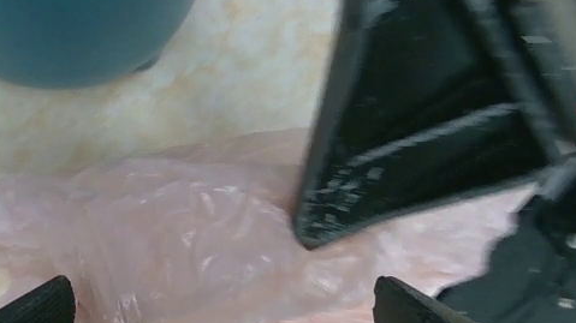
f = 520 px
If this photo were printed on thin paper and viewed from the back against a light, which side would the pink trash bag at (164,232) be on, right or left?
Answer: right
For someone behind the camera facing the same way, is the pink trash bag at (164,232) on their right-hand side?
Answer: no
